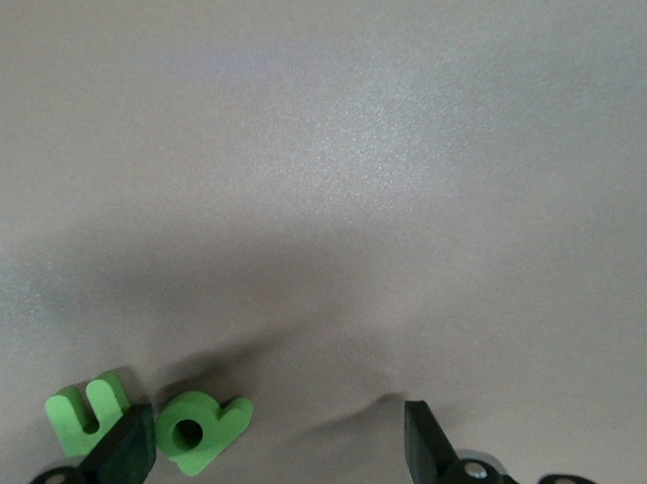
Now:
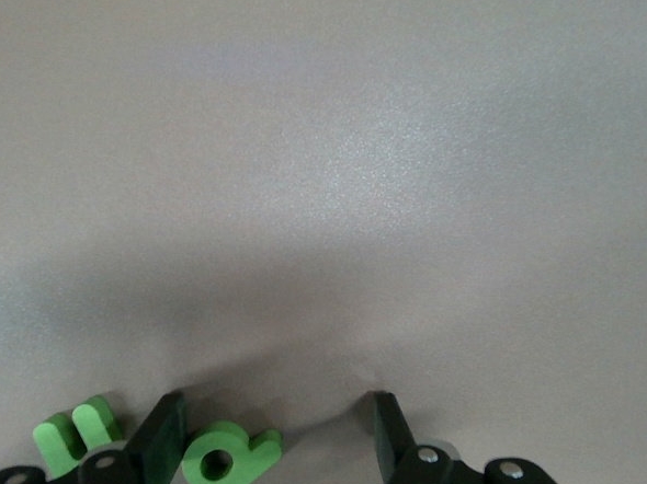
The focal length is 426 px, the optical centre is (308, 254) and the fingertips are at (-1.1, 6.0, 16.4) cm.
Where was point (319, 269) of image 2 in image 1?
[316, 251]
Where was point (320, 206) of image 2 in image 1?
[314, 186]
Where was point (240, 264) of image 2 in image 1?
[234, 247]
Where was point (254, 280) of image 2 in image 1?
[250, 263]
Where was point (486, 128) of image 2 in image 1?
[477, 85]
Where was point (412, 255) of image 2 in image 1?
[411, 232]
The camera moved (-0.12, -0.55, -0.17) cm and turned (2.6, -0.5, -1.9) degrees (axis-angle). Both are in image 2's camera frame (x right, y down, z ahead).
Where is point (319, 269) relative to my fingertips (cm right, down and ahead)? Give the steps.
In image 1: (316, 251)
Lens distortion: too large to triangulate
Depth ≈ 14.9 cm
Right of the camera = (x - centre x) · depth / focal length = (319 - 308) · 14.9 / 426 = 0.4 cm
Down from the camera = (y - centre y) · depth / focal length = (269 - 254) · 14.9 / 426 = 0.5 cm
Offset = (right, down, depth) - fingertips = (0.4, 0.5, 14.9) - (-1.1, 6.0, 16.4) = (1.5, -5.5, -1.5) cm
Between the fingers? no
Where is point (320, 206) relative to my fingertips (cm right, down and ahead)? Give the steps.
In image 1: (314, 186)
Lens distortion: small
Without the rotation = (314, 186) rotated by (-2.6, 0.5, 1.9) degrees = (320, 206)
Disparity in x = 320 - 320 = 0 px, too small to triangulate
Depth ≈ 14.8 cm
Right of the camera = (x - centre x) · depth / focal length = (320 - 308) · 14.8 / 426 = 0.4 cm
Down from the camera = (y - centre y) · depth / focal length = (206 - 254) · 14.8 / 426 = -1.7 cm
Offset = (right, down, depth) - fingertips = (0.4, -1.7, 14.8) - (-1.1, 6.0, 16.4) = (1.5, -7.7, -1.6) cm
Between the fingers? no
